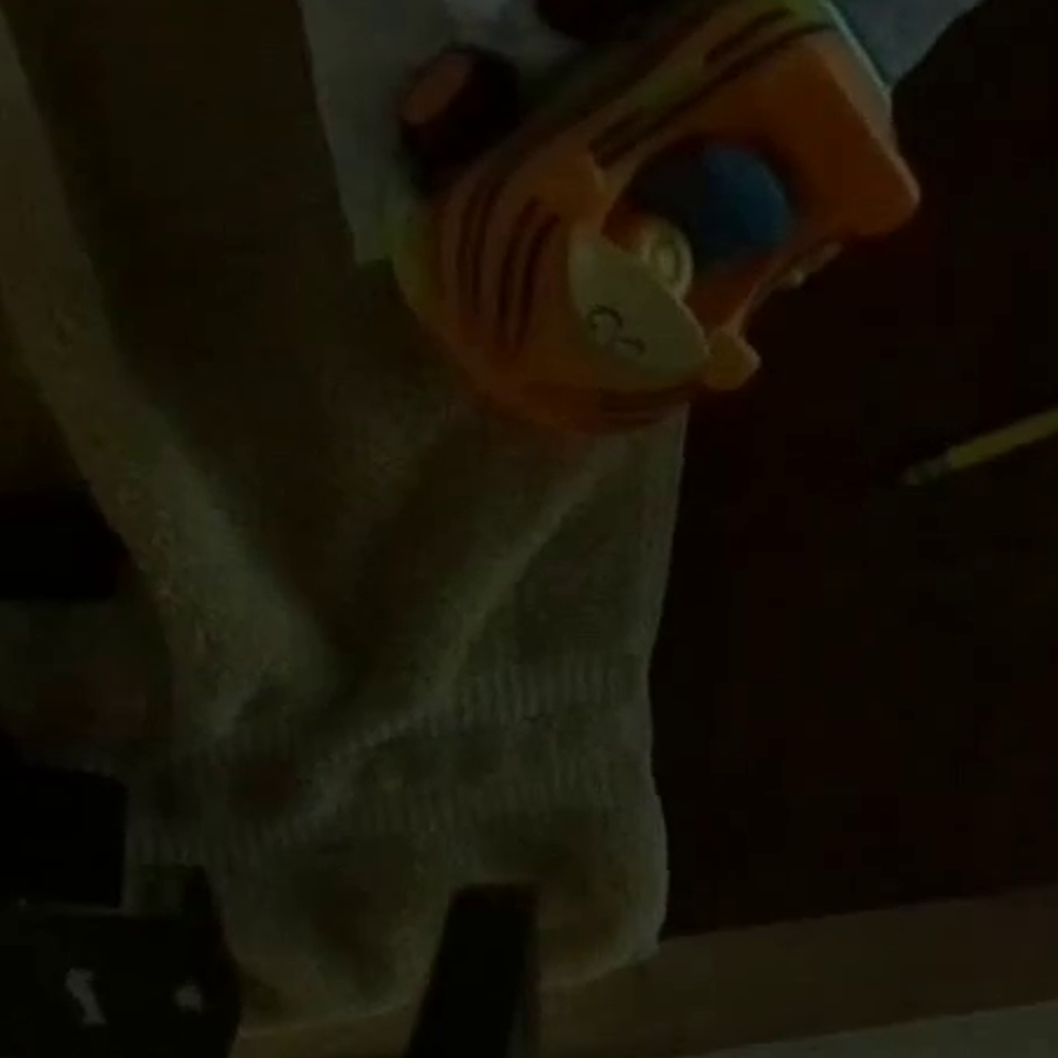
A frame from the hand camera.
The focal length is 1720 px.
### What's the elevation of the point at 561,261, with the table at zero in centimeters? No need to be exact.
6

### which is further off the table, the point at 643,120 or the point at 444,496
point at 643,120

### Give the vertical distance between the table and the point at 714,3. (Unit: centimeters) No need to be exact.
4

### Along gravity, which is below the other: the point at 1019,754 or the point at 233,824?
point at 1019,754

